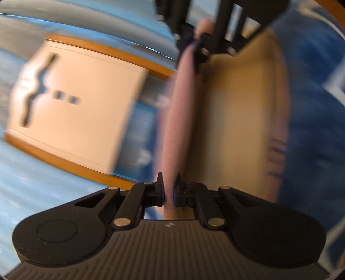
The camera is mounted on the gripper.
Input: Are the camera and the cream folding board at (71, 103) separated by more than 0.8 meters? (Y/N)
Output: N
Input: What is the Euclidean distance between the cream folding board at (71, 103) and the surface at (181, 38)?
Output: 0.342 meters
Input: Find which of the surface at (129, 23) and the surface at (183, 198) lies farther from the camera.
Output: the surface at (129, 23)
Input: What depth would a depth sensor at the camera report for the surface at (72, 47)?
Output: 0.373 meters
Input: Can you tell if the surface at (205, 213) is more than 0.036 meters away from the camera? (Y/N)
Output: Y
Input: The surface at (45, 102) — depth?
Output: 0.334 meters
